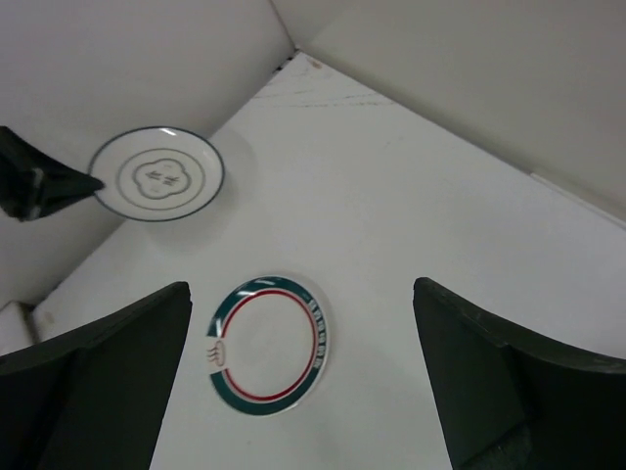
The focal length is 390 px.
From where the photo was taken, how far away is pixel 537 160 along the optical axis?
468 mm

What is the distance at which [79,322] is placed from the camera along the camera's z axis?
650 mm

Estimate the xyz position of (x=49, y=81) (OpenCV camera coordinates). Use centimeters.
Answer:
(-38.7, -22.7, 55.6)

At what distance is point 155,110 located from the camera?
681 mm

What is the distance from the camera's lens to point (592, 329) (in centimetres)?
39.4

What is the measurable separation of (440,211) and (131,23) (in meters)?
0.533

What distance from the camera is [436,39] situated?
17.29 inches

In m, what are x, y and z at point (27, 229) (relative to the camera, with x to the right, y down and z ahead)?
(-0.498, -0.014, 0.662)

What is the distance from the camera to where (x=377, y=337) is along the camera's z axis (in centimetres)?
46.7

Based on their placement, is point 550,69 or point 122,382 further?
point 550,69

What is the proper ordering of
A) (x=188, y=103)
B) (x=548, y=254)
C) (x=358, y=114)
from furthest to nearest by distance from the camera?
(x=188, y=103) > (x=358, y=114) > (x=548, y=254)

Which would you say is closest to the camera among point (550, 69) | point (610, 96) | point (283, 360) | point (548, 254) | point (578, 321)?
point (610, 96)

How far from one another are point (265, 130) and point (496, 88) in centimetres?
38.5

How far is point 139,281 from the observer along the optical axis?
2.083ft

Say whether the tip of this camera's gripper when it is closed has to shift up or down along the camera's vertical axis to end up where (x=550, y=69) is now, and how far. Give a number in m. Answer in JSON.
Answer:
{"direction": "up", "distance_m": 0.175}

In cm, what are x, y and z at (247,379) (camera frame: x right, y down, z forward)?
(-8.7, 18.3, 49.8)

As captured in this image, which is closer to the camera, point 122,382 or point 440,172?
point 122,382

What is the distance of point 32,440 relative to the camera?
2.63 inches

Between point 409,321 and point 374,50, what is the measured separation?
0.384 m

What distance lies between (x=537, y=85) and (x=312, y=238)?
323 mm

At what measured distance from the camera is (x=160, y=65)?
64.1 centimetres

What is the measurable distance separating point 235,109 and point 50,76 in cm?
31.6

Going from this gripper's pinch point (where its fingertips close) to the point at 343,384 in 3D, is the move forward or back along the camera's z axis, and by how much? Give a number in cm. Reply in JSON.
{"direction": "forward", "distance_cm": 30.9}

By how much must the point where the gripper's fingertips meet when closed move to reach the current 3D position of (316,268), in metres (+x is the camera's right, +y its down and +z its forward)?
(0.007, 0.023, 0.383)

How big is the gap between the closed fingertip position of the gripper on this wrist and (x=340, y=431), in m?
0.354

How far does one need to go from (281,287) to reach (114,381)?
439 millimetres

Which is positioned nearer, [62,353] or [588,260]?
[62,353]
